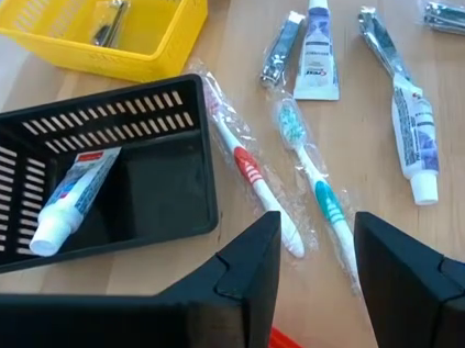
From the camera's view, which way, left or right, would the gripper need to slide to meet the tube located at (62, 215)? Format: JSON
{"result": "left"}
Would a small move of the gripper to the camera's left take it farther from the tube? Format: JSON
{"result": "no"}
